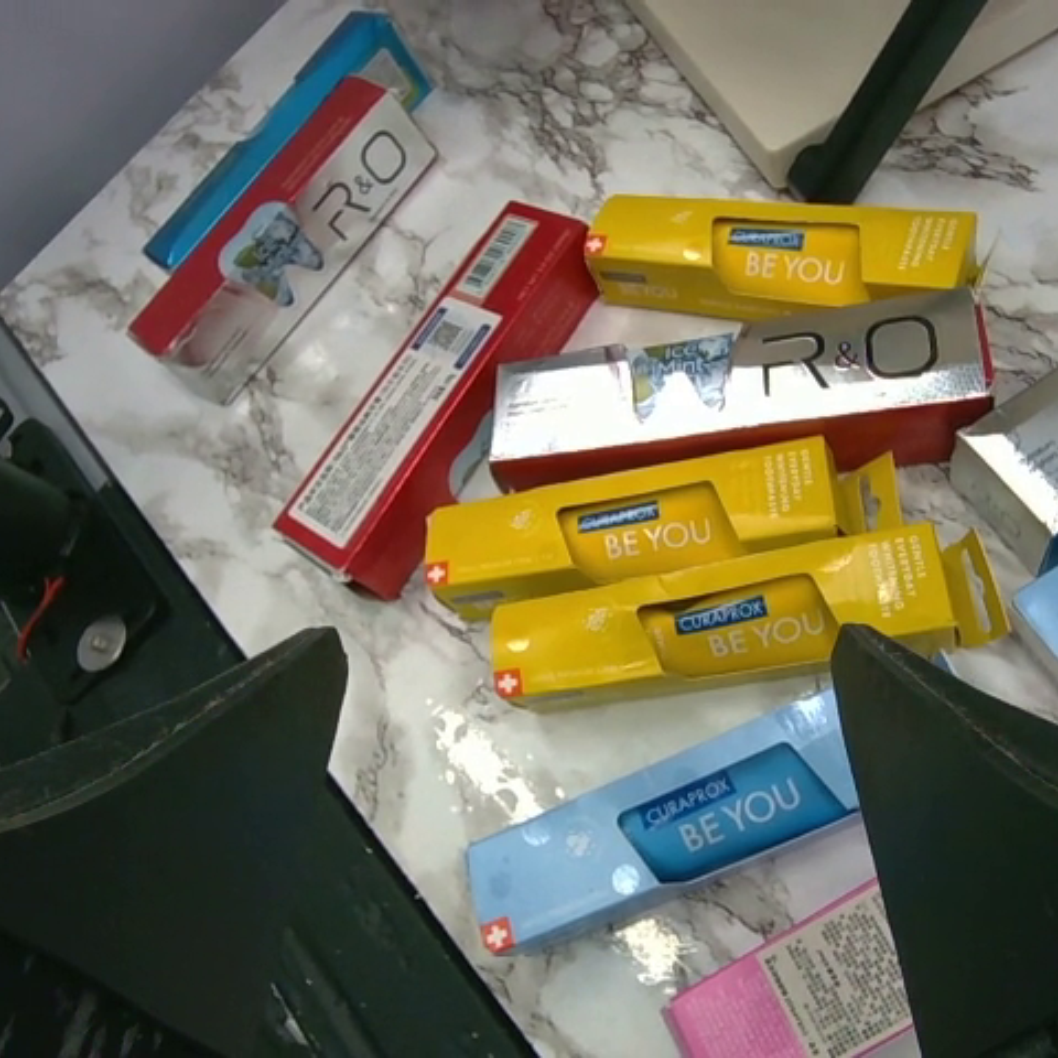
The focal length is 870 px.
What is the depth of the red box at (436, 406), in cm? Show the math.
True size ~ 18.3 cm
Endpoints: (330, 568), (562, 216)
Size in pixels = sqrt((562 - 330)**2 + (568 - 216)**2) = 422 px
Depth = focal length * true size / size in pixels = 870 * 18.3 / 422 = 37.7 cm
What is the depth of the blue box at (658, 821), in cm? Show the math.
True size ~ 4.1 cm
Endpoints: (637, 773), (689, 890)
Size in pixels = sqrt((689 - 637)**2 + (890 - 773)**2) = 128 px
Depth = focal length * true size / size in pixels = 870 * 4.1 / 128 = 27.9 cm
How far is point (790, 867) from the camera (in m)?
0.29
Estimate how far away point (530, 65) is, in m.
0.50
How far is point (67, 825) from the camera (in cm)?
7.5
